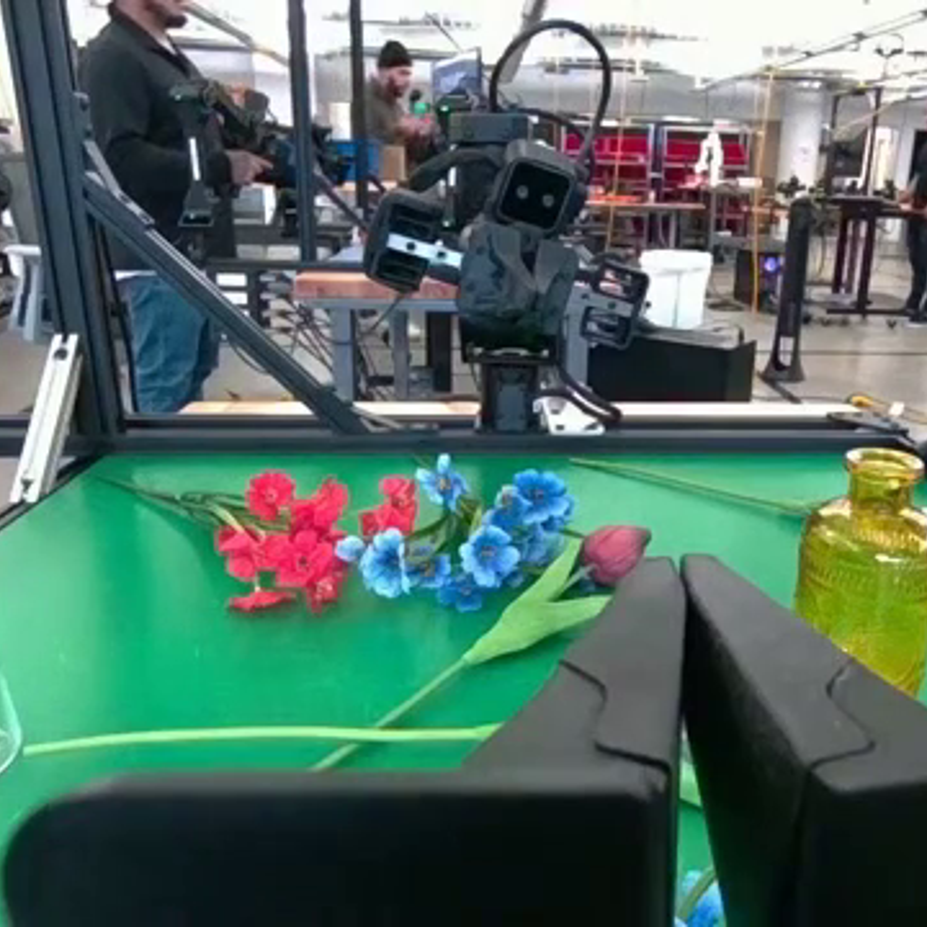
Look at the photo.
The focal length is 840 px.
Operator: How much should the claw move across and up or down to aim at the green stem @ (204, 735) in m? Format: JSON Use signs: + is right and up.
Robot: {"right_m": -0.176, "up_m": -0.188}
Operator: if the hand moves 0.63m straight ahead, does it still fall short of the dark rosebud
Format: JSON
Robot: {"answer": false}
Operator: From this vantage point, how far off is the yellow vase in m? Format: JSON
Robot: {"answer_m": 0.369}
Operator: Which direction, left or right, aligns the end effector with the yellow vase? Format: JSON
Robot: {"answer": "right"}
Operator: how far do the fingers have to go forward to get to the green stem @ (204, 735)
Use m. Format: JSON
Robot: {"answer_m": 0.206}
